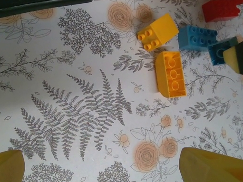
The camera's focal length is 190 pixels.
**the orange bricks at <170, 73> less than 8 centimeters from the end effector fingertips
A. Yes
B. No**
B

